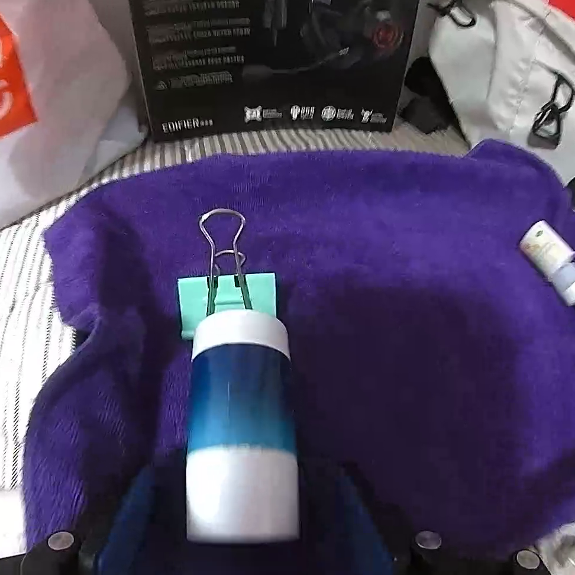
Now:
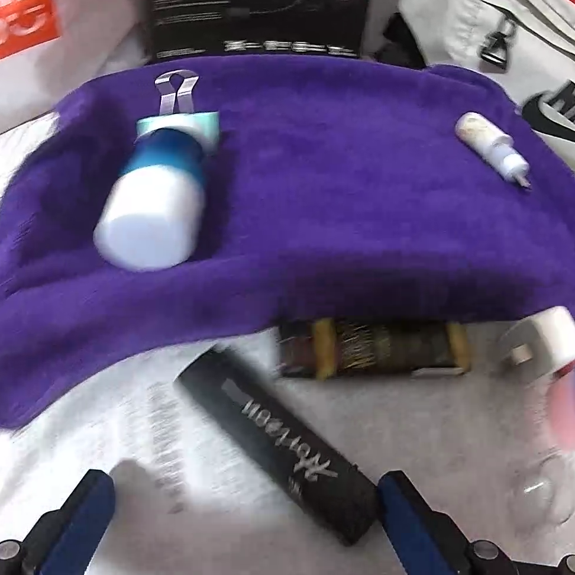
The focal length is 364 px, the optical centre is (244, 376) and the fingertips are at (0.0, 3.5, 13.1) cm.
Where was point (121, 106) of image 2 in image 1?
[140, 242]
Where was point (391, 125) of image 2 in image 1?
[458, 243]
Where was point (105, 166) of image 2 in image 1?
[146, 365]
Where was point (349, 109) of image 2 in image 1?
[411, 223]
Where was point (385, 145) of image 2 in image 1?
[461, 282]
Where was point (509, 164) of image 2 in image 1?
out of view
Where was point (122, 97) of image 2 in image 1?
[138, 226]
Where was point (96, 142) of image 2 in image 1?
[128, 345]
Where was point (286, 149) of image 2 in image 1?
[358, 308]
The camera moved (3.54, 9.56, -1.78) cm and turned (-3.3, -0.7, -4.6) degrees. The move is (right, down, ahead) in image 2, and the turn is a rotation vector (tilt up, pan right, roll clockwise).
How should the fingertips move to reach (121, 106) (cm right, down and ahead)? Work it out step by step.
Same point in image 1: (140, 242)
Lens distortion: too large to triangulate
Depth by eye ≈ 18.3 cm
Right of the camera ≈ -8.2 cm
Down from the camera ≈ -18.0 cm
Offset = (right, down, depth) − fingertips = (-8.2, -18.0, 18.3) − (0.0, 3.5, 13.1) = (-8.2, -21.5, 5.2) cm
Between the fingers? no
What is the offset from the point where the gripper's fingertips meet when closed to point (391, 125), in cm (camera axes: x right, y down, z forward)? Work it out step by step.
Same point in image 1: (458, 243)
Lens distortion: too large to triangulate
Depth by eye ≈ 19.2 cm
Right of the camera ≈ 10.1 cm
Down from the camera ≈ -17.3 cm
Offset = (right, down, depth) − fingertips = (10.1, -17.3, 19.2) − (0.0, 3.5, 13.1) = (10.1, -20.8, 6.1) cm
Between the fingers? no
